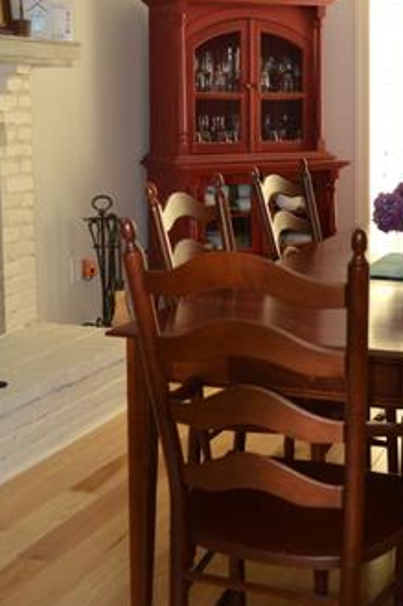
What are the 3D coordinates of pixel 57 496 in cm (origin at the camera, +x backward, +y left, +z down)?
(-351, 46, 62)

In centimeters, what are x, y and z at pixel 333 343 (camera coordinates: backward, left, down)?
(-227, -28, 9)

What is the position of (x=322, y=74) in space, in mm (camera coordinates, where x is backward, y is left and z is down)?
(-6039, -714, -1338)

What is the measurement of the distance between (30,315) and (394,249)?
177cm

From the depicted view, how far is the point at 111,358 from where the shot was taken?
4.33 metres

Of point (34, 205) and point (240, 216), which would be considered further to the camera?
point (240, 216)

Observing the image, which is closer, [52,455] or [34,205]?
[52,455]

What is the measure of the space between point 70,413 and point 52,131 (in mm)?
1593

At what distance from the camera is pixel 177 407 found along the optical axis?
2.09 metres

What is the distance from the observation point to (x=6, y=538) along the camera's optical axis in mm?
3204

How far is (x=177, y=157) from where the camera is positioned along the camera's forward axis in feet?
18.0

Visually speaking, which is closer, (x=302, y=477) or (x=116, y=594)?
(x=302, y=477)

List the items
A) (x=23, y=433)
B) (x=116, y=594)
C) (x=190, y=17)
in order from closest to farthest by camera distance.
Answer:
1. (x=116, y=594)
2. (x=23, y=433)
3. (x=190, y=17)

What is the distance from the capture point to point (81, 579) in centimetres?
293

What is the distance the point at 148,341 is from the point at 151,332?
0.06 ft

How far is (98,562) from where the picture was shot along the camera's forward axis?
303cm

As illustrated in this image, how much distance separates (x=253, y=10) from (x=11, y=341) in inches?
92.3

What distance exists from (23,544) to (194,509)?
1087 millimetres

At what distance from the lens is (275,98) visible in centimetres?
576

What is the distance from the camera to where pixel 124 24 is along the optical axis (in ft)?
18.3

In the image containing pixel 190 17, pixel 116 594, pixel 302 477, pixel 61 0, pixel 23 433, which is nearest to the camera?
pixel 302 477

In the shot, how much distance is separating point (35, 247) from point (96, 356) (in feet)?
2.91

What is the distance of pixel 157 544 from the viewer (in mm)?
3162
